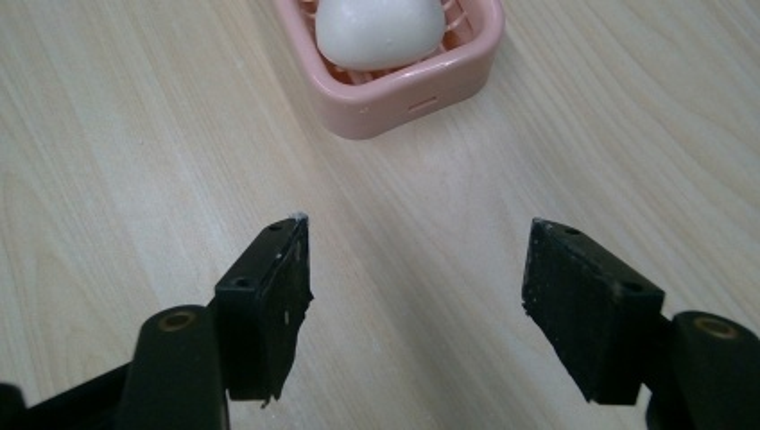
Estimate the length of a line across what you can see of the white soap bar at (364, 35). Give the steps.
True size ≈ 4.9 cm
Endpoints: (316, 35), (441, 35)
Size in the image = 441 − 316 = 125 px
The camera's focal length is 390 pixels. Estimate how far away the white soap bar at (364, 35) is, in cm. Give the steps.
Depth = focal length × true size ÷ size in the image = 390 × 4.9 ÷ 125 = 15.3 cm
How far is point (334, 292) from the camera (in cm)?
16.8
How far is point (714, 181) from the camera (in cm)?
17.8
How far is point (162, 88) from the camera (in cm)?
18.6
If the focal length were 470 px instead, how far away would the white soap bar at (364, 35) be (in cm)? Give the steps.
Depth = focal length × true size ÷ size in the image = 470 × 4.9 ÷ 125 = 18.4 cm
